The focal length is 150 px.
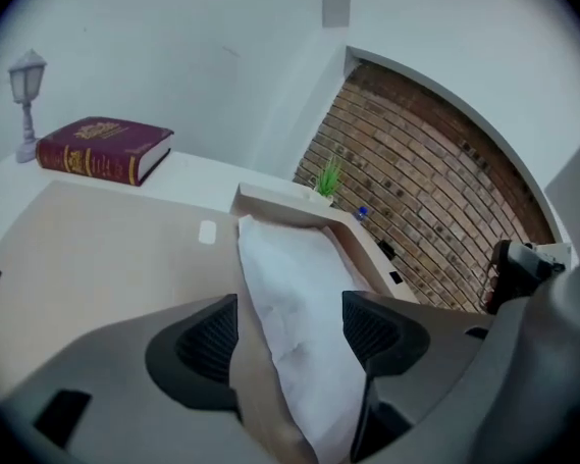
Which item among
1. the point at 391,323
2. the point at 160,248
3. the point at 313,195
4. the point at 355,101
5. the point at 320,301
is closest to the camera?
the point at 391,323

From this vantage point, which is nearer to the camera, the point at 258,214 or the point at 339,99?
the point at 258,214

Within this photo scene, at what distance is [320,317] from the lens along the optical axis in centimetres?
15.6

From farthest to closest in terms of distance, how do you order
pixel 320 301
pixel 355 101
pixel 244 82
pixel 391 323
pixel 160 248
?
pixel 355 101
pixel 244 82
pixel 320 301
pixel 160 248
pixel 391 323

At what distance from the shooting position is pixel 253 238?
20.1 cm

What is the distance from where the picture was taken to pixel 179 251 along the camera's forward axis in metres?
0.141

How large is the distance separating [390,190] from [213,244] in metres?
0.822

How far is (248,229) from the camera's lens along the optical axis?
207 millimetres

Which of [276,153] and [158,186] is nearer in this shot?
[158,186]

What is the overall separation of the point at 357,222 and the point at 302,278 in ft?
0.549

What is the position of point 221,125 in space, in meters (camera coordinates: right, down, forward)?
(-0.284, -0.433, 0.518)

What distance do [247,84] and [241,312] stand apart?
74.5 centimetres

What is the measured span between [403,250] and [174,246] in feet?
3.115

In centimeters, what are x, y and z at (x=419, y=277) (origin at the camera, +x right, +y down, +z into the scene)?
(73.7, 27.5, 71.5)

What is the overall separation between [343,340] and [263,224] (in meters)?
0.183

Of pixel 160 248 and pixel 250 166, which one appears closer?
pixel 160 248

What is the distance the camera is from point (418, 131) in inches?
20.20

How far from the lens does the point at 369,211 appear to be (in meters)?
0.773

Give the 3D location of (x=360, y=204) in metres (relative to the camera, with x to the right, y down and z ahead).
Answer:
(0.385, -0.148, 0.787)

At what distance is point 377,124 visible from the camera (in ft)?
1.982

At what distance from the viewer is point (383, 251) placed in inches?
27.18

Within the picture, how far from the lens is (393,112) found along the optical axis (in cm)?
54.0

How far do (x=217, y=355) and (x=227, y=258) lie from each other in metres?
0.110
